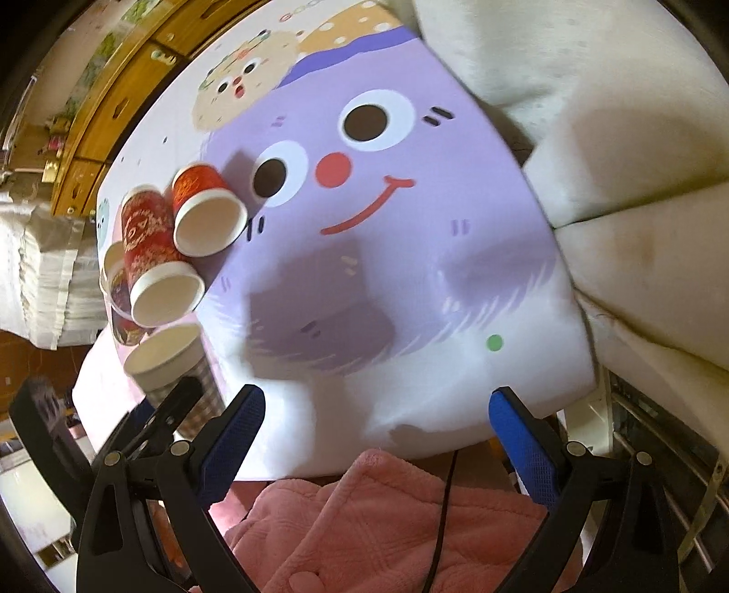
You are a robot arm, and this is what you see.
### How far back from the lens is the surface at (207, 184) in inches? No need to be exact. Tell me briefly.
Depth: 8 in.

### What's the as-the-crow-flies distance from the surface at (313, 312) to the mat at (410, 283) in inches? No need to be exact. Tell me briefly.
Somewhere around 3 in.

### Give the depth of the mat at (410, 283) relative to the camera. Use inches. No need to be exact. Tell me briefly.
Looks like 8 in.

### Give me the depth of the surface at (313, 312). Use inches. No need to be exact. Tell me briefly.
Looks like 9 in.

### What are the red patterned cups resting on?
The surface with the cartoon character

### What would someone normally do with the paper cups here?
Drink from them

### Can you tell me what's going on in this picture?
A gripper with two dark fingers reaches over a table surface with a purple cartoon face on it, with several cups to the left and fuzzy pink fabric below.

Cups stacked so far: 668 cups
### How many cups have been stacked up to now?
So far, 668 cups have been stacked.

